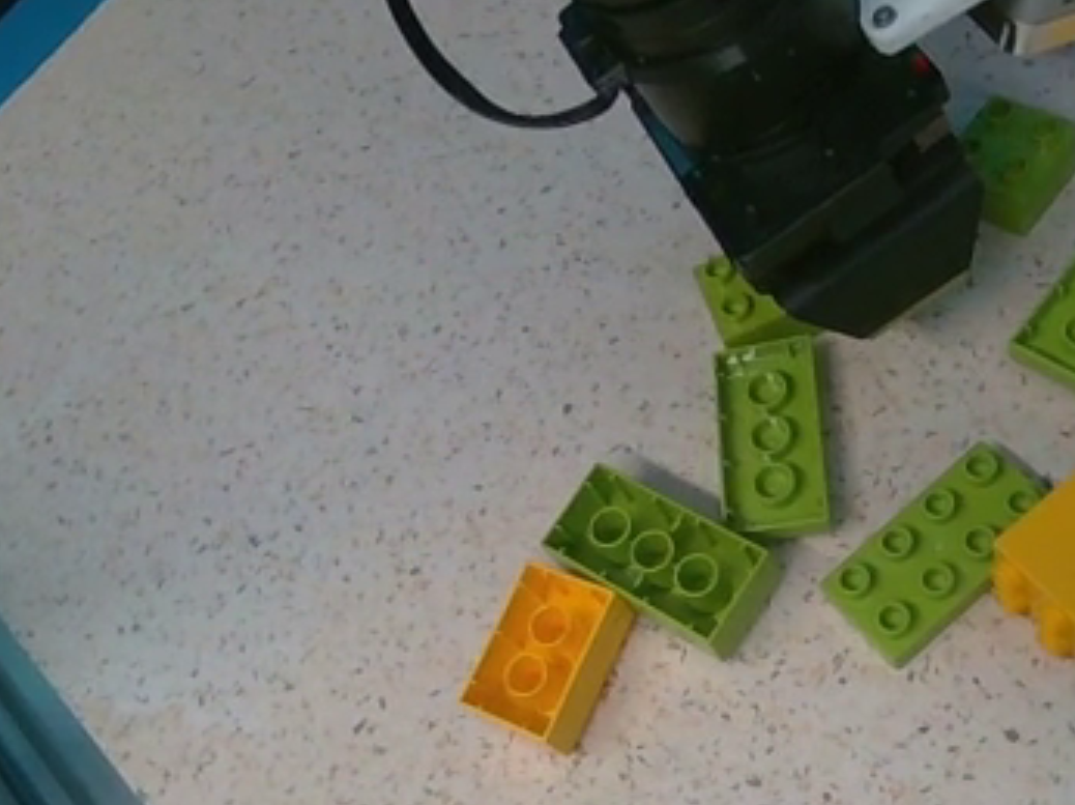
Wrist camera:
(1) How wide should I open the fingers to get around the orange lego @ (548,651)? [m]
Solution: about 0.038 metres
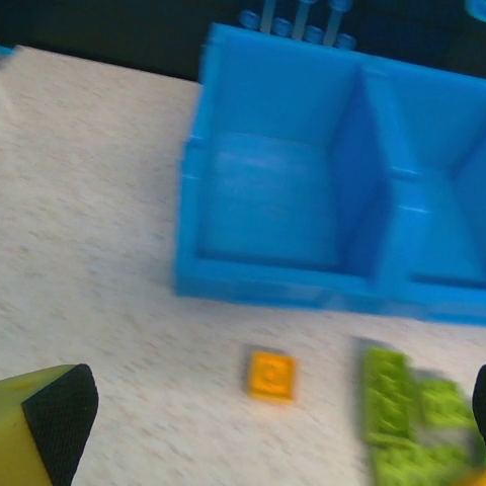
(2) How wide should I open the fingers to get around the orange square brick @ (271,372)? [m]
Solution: about 0.034 metres
